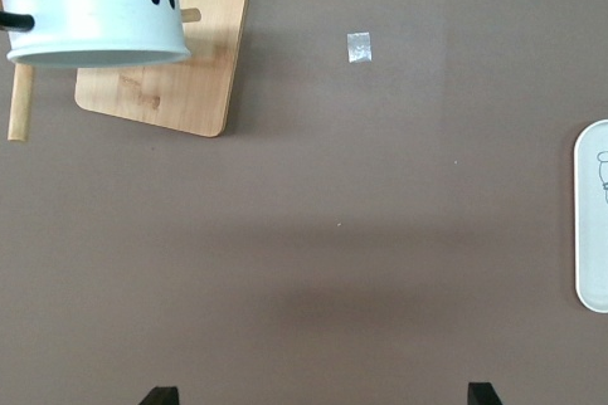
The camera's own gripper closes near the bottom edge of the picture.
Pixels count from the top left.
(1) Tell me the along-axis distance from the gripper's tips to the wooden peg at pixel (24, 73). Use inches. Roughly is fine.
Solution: Approximately 5 inches.
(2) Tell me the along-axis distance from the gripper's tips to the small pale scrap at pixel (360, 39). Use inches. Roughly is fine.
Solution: Approximately 15 inches.
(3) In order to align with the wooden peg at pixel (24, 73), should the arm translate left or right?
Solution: For the wooden peg at pixel (24, 73), it's left.
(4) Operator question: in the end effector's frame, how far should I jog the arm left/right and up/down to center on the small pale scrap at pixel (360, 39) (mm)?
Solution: Move the gripper 13 millimeters right and 213 millimeters up.
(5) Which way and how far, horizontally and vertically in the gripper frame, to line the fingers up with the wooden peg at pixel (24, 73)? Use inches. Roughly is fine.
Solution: The in-plane displacement from the gripper axis to the wooden peg at pixel (24, 73) amounts to 7 inches left and 5 inches up.
